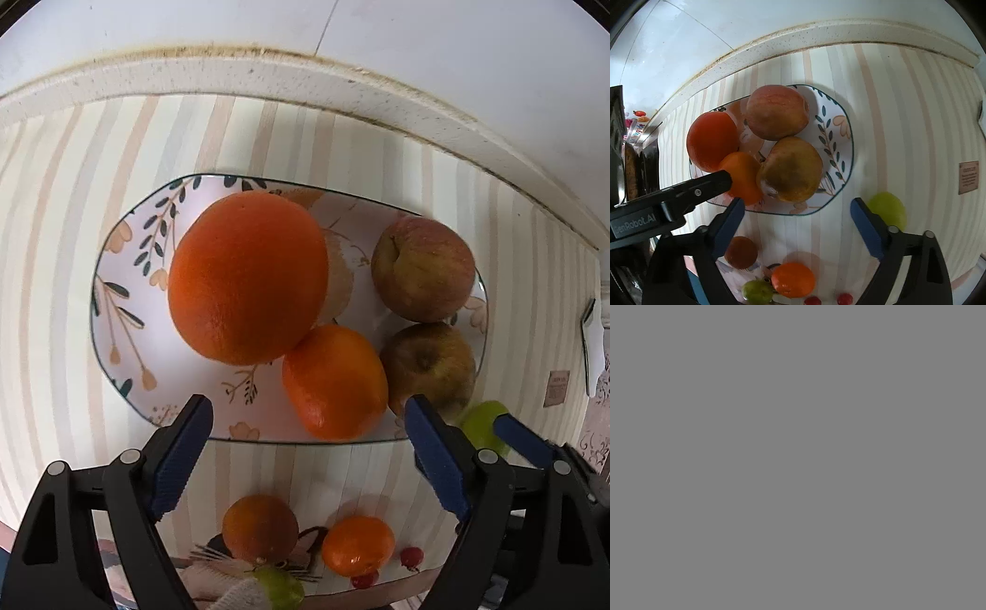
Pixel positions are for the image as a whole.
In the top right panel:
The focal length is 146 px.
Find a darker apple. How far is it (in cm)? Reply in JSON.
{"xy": [791, 168], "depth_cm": 12.1}
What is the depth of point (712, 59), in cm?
19.5
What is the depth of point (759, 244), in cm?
20.5
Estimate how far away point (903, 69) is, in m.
0.144
